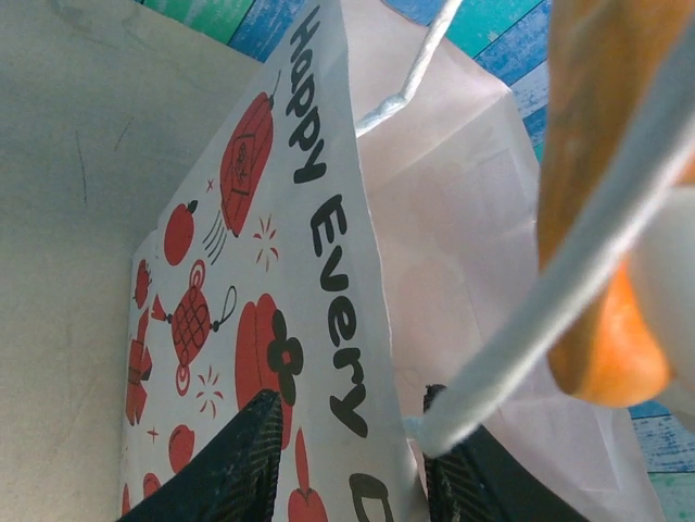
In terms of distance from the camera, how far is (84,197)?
316mm

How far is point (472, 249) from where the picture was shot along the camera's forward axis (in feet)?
0.704

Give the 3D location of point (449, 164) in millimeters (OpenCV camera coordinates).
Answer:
(53, -52, 226)

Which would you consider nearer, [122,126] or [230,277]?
[230,277]

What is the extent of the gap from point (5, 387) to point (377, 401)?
0.262 meters

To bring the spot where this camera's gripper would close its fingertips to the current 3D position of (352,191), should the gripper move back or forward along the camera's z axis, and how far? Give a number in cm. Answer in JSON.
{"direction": "forward", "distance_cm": 2.0}

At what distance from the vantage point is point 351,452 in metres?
0.105

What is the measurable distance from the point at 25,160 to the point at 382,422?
0.331 m

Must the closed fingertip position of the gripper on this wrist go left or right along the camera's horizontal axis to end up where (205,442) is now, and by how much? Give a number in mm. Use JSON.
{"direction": "left", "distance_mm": 61}

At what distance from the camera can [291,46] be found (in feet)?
0.503

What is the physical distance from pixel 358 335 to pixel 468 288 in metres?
0.121

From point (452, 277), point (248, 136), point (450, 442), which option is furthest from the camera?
point (452, 277)

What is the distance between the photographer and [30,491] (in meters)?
0.239

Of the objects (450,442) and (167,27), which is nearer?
(450,442)

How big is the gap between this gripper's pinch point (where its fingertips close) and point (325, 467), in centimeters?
2.9

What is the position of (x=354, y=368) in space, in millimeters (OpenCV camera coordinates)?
(1, 27, 106)

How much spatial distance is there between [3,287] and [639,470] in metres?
0.348

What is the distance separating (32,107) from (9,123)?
0.074ft

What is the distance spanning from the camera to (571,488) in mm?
163

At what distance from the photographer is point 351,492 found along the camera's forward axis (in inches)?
4.08

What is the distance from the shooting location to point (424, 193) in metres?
0.237

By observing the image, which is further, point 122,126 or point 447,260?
point 122,126

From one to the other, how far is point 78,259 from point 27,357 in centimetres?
7.2

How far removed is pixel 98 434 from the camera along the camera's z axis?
26.9 cm

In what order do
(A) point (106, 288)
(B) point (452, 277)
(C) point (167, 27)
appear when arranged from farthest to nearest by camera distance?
(C) point (167, 27) → (A) point (106, 288) → (B) point (452, 277)

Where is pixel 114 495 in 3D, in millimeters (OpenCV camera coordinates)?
(-148, 147, 264)

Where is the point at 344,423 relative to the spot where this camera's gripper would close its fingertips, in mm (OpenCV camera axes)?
(-2, 8, 12)
